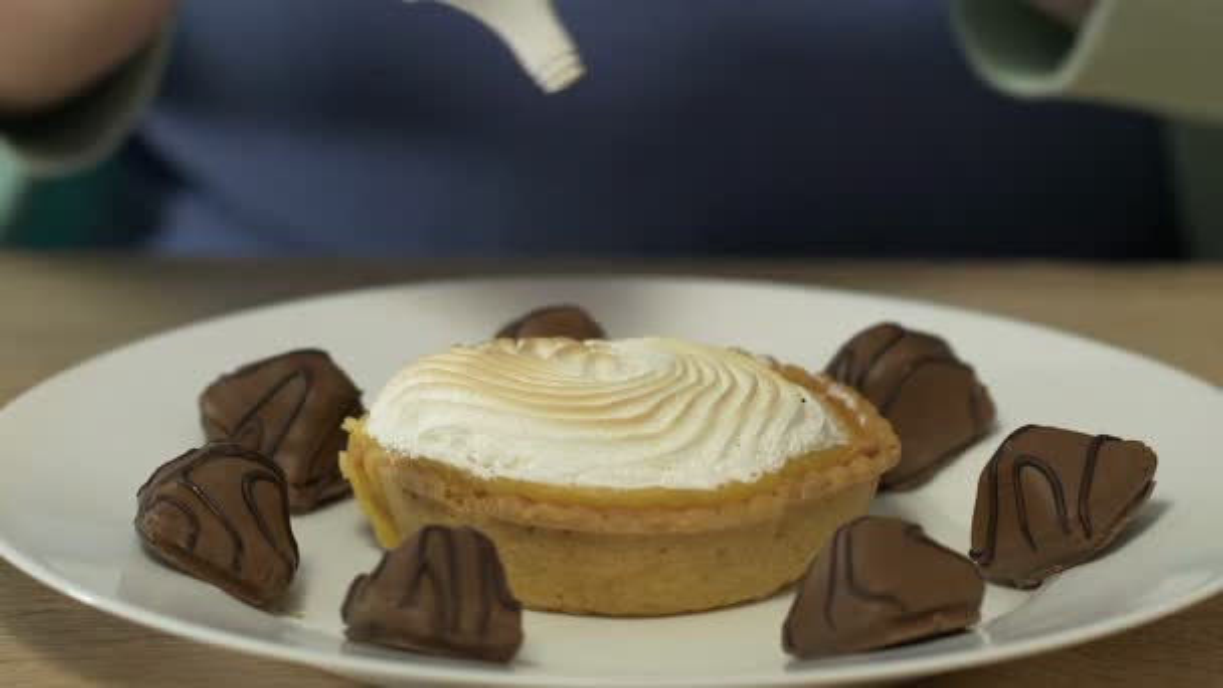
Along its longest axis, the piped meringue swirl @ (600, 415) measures 80mm.
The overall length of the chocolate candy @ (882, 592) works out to 29mm.
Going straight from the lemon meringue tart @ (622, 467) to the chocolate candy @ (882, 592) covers 58mm.
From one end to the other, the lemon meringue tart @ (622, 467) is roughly 90mm.
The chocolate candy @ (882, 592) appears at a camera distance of 379mm.
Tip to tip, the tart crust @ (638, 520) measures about 82mm.
